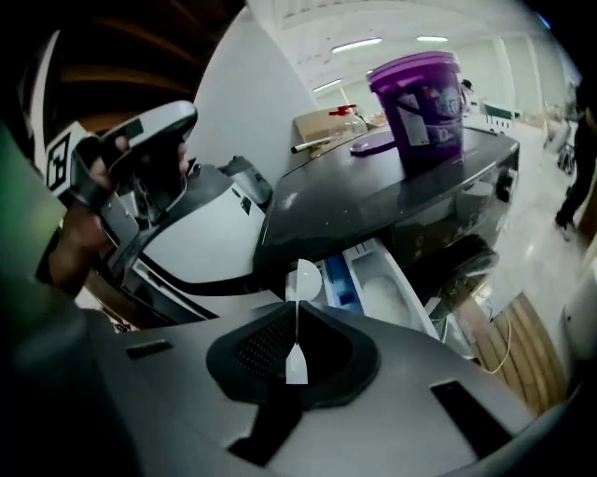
dark washing machine visible	yes
camera depth of point (181, 224) (cm)	31.5
the detergent drawer depth (cm)	12.7
range to point (380, 155) (cm)	27.8
